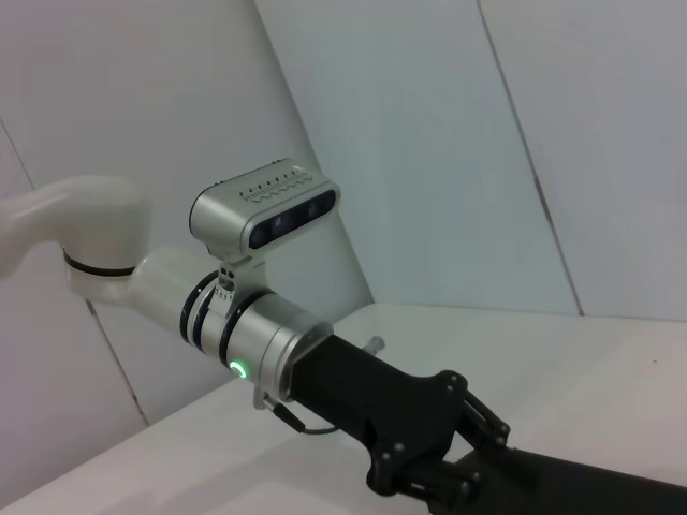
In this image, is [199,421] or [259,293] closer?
[259,293]

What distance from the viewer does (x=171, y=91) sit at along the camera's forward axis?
90.1cm

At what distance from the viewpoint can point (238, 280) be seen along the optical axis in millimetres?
424

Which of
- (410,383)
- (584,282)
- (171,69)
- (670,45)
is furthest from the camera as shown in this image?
(171,69)

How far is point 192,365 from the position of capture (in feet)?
3.029

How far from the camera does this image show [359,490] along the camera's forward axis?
0.534m

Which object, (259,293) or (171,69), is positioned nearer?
(259,293)

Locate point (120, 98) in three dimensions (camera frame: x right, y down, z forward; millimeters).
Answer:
(-304, -213, 866)

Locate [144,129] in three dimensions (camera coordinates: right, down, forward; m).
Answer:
(-0.279, -0.176, 0.884)

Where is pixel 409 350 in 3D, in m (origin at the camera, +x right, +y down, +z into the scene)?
(0.071, 0.111, 0.790)

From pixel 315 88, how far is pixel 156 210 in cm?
28.4

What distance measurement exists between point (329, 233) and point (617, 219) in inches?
19.53

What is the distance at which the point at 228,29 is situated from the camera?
94.4cm

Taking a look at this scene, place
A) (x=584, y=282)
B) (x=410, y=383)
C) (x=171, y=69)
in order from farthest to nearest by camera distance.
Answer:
1. (x=171, y=69)
2. (x=584, y=282)
3. (x=410, y=383)

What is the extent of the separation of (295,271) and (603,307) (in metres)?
0.474

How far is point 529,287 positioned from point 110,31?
62.6cm

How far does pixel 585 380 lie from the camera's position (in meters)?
0.581

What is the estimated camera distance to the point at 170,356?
2.974ft

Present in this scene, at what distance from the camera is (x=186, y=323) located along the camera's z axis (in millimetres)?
449

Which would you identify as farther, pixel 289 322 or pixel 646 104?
pixel 646 104

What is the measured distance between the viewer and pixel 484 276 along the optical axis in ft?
2.681

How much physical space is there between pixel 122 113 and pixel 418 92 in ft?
1.290

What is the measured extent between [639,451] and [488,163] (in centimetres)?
37.0
